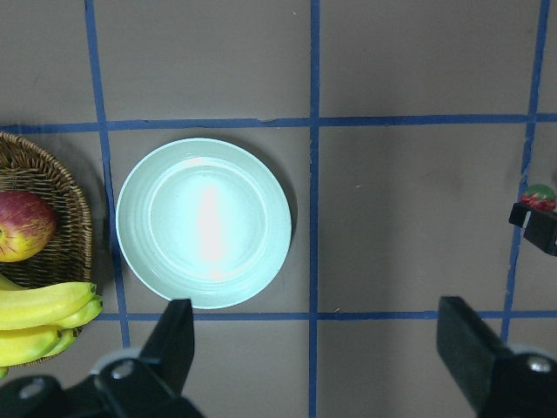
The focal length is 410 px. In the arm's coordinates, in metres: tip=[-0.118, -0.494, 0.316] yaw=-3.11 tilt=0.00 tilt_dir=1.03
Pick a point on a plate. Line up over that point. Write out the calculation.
Plate: at (204, 222)
Spot straight below the gripper: (301, 184)
Offset right in the picture ~ -0.113 m
Offset up in the picture ~ -0.041 m
Picture right, in the arm's axes = (cos(yaw), sin(yaw)) = (cos(-3.11), sin(-3.11)) = (-1.000, -0.032)
Picture up, in the arm's axes = (-sin(yaw), cos(yaw)) = (0.032, -1.000)
Move = offset right * picture right + offset up * picture up = -0.113 * (-1.000, -0.032) + (-0.041) * (0.032, -1.000) = (0.112, 0.045) m
Goal = tip + move = (-0.118, -0.494) + (0.112, 0.045) = (-0.006, -0.449) m
Length of the move = sqrt(0.112**2 + 0.045**2) = 0.121 m
Lined up before moving (within 0.02 m)? 0.121 >= 0.02, so no
